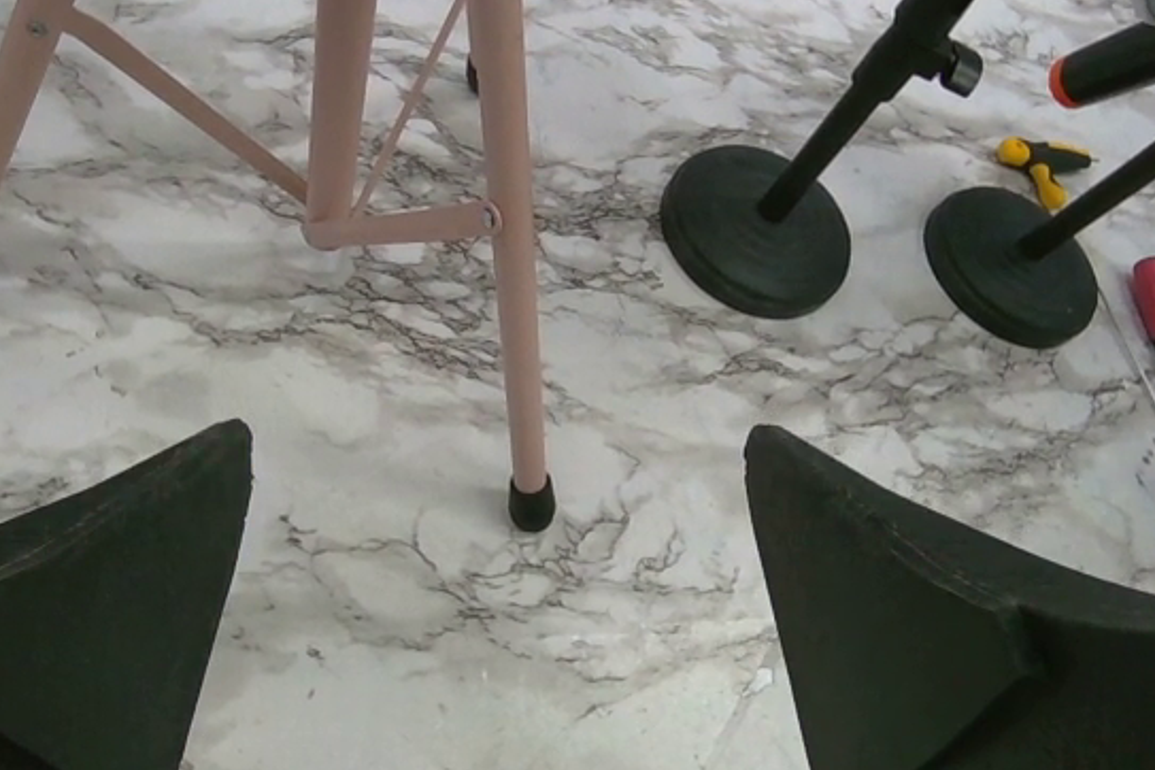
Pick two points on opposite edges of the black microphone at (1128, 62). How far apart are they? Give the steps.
Actual size ≈ 3.0 cm
Endpoints: (1119, 32), (1136, 87)
Apparent size = √((1136 − 1119)² + (87 − 32)²) = 58 px
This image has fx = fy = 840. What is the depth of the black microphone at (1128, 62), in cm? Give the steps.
Distance = focal length × actual size / apparent size = 840 × 3.0 / 58 = 43.4 cm
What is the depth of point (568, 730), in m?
0.322
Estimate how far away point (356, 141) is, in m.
0.322
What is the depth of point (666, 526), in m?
0.375
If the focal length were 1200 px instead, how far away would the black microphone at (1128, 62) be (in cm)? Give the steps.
Distance = focal length × actual size / apparent size = 1200 × 3.0 / 58 = 62.1 cm
